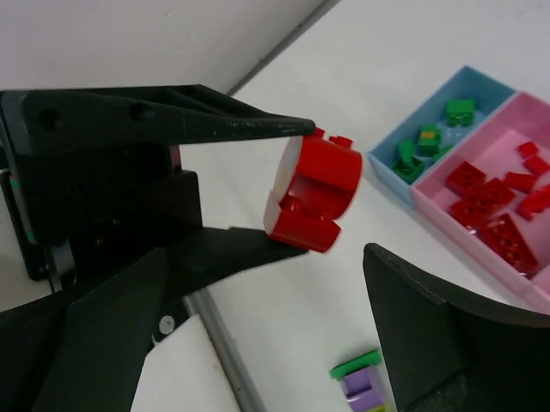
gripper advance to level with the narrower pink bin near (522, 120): 25.8 cm
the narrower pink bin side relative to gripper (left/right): Right
